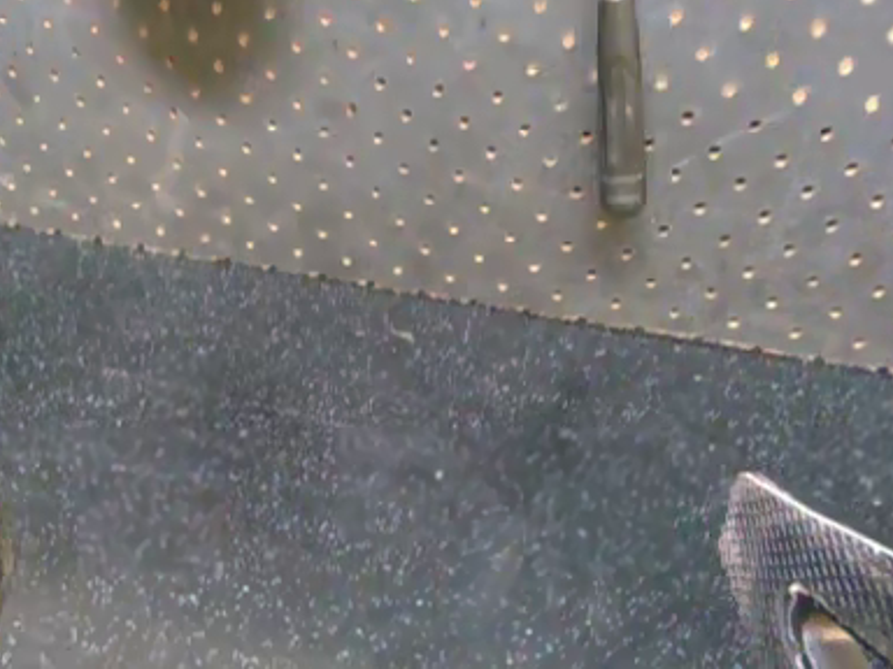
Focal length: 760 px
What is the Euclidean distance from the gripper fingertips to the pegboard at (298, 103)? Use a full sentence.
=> The distance from the fingertips to the pegboard at (298, 103) is 10.9 inches.
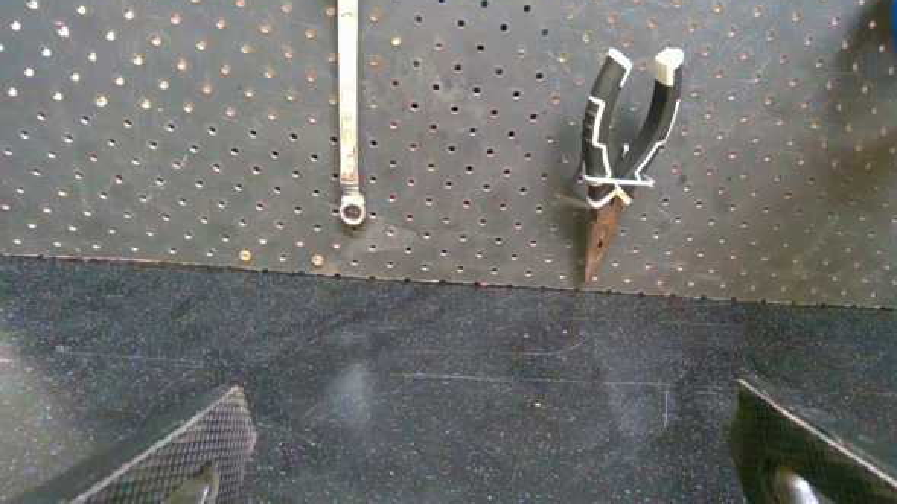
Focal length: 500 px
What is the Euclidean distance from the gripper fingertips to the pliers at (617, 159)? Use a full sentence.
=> The distance from the fingertips to the pliers at (617, 159) is 10.8 inches.
